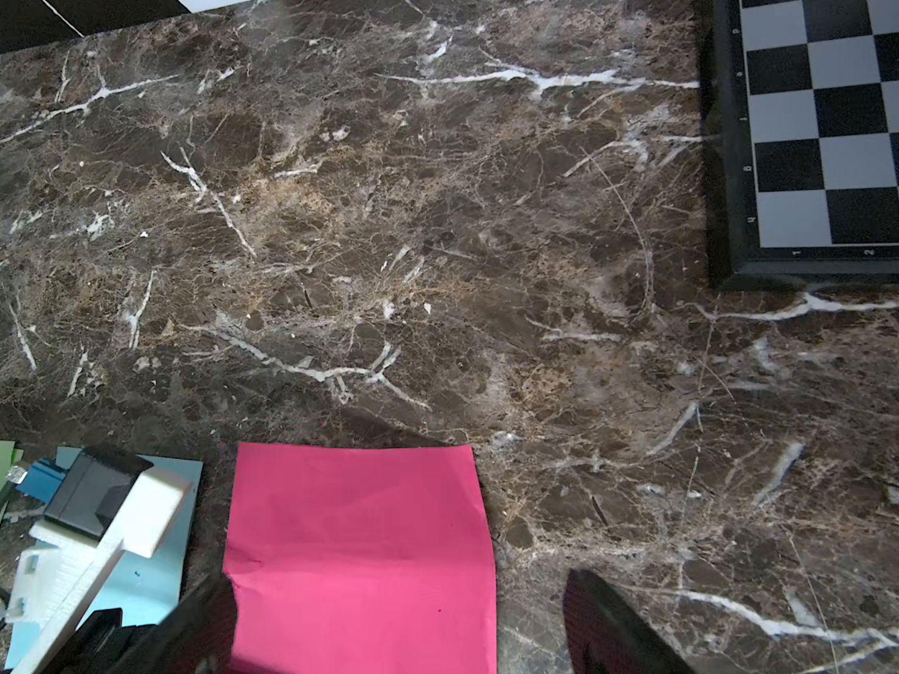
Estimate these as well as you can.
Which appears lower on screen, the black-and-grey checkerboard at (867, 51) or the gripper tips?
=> The gripper tips.
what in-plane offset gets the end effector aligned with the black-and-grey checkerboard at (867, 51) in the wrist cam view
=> 11.1 inches right and 5.1 inches up.
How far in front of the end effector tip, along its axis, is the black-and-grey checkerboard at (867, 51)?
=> 9.3 inches.
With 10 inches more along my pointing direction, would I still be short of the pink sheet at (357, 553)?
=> No.
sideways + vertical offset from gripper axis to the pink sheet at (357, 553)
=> 1.0 inches left and 5.3 inches down.
